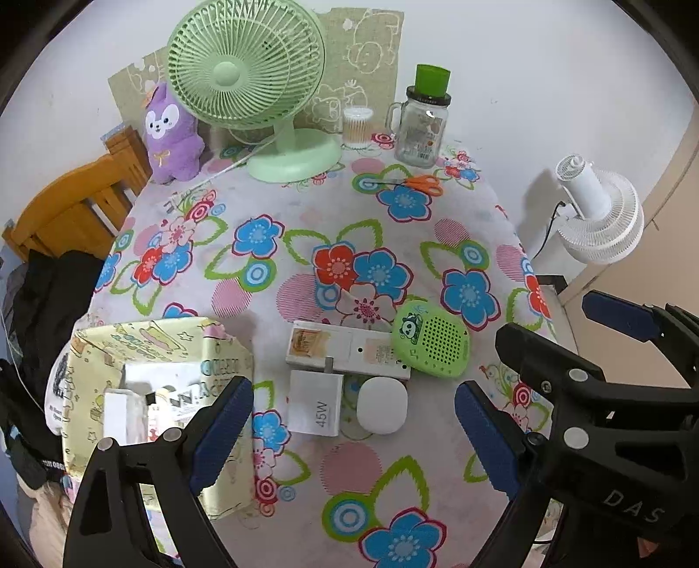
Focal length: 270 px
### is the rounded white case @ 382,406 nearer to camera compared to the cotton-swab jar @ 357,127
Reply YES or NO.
YES.

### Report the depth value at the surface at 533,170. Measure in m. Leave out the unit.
0.558

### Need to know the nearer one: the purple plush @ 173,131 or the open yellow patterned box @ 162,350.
open yellow patterned box

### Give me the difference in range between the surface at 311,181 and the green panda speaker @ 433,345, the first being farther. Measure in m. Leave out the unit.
0.143

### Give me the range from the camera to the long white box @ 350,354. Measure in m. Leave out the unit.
0.253

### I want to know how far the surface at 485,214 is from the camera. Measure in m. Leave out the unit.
0.376

